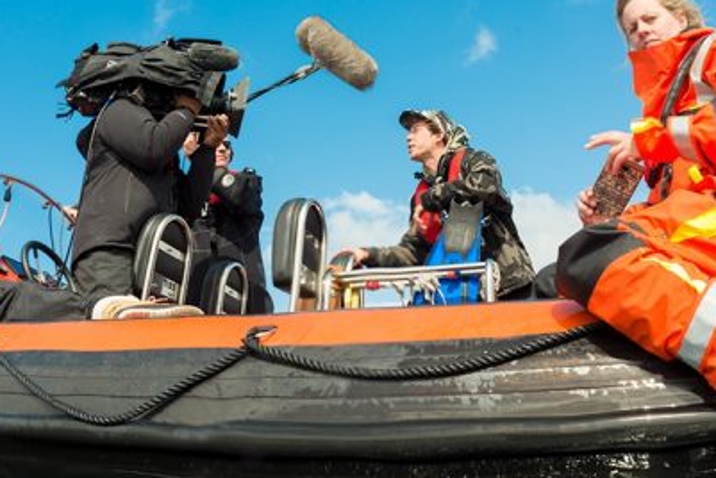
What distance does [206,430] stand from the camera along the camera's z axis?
254 cm

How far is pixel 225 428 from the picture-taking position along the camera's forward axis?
2.51 metres

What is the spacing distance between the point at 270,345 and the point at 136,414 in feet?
1.63

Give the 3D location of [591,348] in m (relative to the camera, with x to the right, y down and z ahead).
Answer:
(0.63, 0.30, 2.24)

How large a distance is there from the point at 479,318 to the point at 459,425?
357 millimetres

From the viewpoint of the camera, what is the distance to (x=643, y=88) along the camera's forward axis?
9.79 ft

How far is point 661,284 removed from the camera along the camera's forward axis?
6.81ft

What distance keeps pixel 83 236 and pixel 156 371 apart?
1331 mm

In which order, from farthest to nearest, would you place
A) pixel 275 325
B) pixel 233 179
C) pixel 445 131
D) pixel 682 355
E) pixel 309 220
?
pixel 233 179, pixel 445 131, pixel 309 220, pixel 275 325, pixel 682 355

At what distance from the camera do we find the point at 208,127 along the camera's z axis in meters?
4.32

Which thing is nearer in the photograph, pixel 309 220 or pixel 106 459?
pixel 106 459

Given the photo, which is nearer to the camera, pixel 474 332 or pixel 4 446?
pixel 474 332

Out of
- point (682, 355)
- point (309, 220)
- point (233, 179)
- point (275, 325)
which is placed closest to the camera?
point (682, 355)

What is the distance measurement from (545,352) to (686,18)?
1585mm

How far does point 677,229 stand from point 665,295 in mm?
268

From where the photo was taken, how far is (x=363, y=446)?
7.61ft

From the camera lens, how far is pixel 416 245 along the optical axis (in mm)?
5119

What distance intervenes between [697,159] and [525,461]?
0.97 m

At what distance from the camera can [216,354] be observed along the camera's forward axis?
2.65 metres

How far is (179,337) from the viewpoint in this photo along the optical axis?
9.23 feet

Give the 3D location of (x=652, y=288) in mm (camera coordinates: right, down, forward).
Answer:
(737, 123, 2079)

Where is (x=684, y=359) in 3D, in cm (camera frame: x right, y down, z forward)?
(82, 30, 208)

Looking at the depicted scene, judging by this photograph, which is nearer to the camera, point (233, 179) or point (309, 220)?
point (309, 220)
